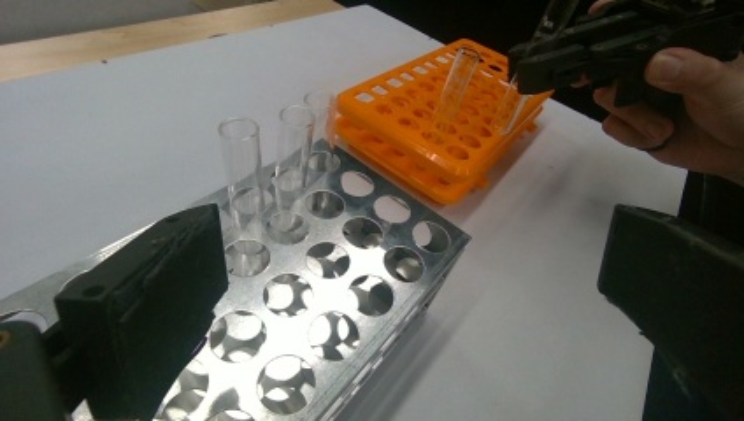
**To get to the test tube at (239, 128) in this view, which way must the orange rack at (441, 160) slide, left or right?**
Left.

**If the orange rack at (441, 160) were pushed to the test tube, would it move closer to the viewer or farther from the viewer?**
Closer.

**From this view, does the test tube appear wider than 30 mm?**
Nope.

